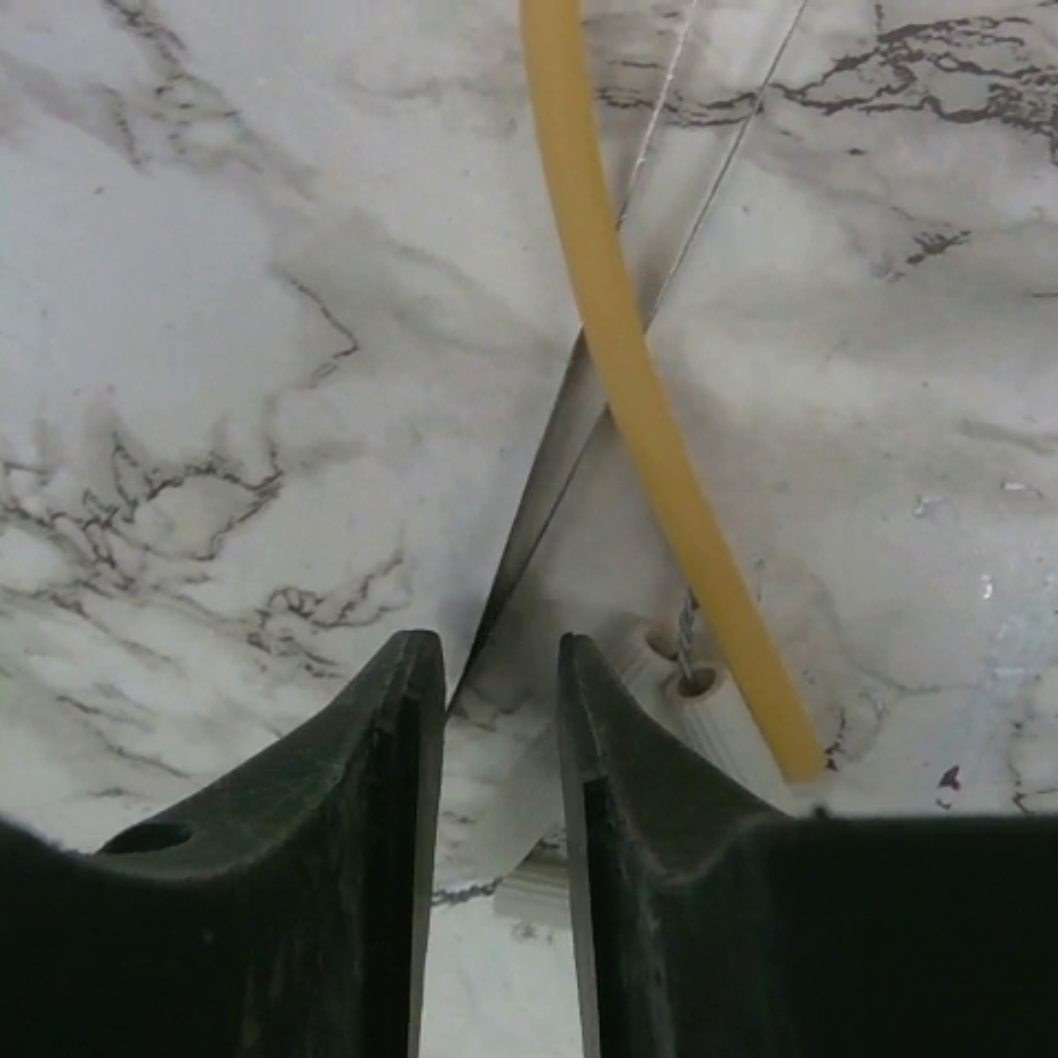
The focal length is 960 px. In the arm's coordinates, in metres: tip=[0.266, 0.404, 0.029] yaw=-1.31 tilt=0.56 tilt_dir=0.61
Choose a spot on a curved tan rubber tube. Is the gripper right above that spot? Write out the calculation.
Curved tan rubber tube: pixel (660, 457)
Spot straight below the gripper: (515, 624)
Error right in the picture ≈ 0.024 m
Error up in the picture ≈ 0.032 m
Picture right, in the arm's axes = (cos(yaw), sin(yaw)) = (cos(-1.31), sin(-1.31)) = (0.258, -0.966)
Picture up, in the arm's axes = (-sin(yaw), cos(yaw)) = (0.966, 0.258)
Move = error right × picture right + error up × picture up = 0.024 × (0.258, -0.966) + 0.032 × (0.966, 0.258) = (0.037, -0.015) m
Target = tip + move = (0.266, 0.404) + (0.037, -0.015) = (0.303, 0.389) m
Length of the move = √(0.037² + (-0.015)²) = 0.040 m
Lined up (within 0.02 m)? 0.040 ≥ 0.02, so no
